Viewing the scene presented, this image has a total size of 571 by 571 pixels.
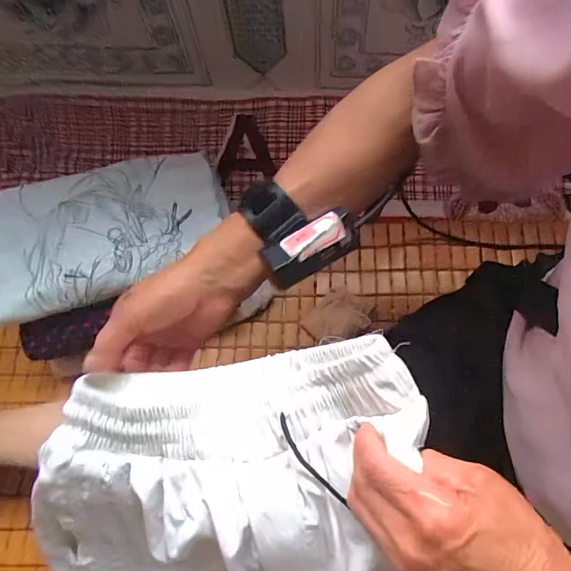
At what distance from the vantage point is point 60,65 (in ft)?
1.946

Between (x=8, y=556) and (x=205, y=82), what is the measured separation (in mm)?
647

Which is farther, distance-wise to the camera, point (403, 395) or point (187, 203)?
point (187, 203)

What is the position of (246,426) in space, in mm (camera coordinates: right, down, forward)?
(-27, 102, 283)

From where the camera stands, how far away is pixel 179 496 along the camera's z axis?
282 mm

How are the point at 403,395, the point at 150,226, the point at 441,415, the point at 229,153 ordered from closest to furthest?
the point at 403,395 < the point at 441,415 < the point at 150,226 < the point at 229,153

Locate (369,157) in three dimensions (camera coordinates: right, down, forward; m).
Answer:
(0.062, -0.094, 0.295)

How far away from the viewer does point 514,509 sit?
19.7cm

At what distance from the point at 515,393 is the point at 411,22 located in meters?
0.440

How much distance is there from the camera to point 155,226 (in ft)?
1.540

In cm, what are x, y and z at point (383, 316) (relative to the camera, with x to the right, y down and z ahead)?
(12.7, 4.0, 50.8)

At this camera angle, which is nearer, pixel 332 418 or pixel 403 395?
pixel 403 395

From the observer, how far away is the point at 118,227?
0.457 m

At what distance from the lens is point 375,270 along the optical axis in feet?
1.746

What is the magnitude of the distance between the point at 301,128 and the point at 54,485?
50.8cm

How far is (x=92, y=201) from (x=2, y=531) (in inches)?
15.49

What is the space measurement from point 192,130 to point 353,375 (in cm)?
48.9

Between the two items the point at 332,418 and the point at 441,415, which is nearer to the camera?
the point at 332,418

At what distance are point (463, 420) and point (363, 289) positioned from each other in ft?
0.693

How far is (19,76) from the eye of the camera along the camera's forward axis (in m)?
0.609

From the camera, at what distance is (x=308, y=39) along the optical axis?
0.517m

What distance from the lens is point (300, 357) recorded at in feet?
0.953

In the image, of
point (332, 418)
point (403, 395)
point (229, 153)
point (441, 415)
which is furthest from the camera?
point (229, 153)
